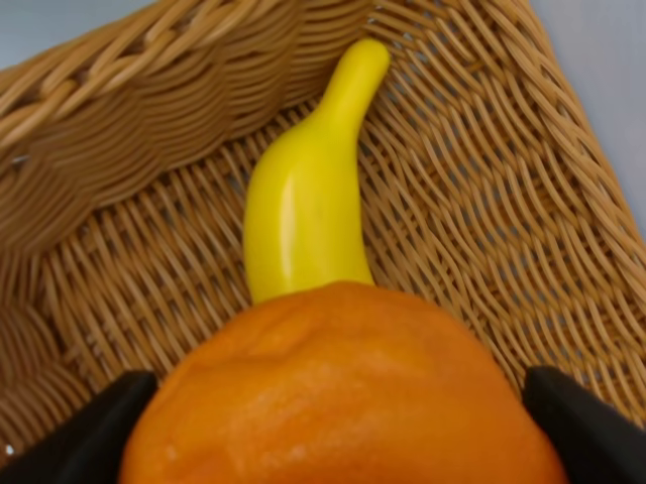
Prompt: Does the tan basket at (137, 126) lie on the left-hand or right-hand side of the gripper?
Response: Relative to the gripper, the tan basket at (137, 126) is on the left.

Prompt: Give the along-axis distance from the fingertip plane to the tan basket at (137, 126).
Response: The approach depth from the fingertips to the tan basket at (137, 126) is about 6 cm.

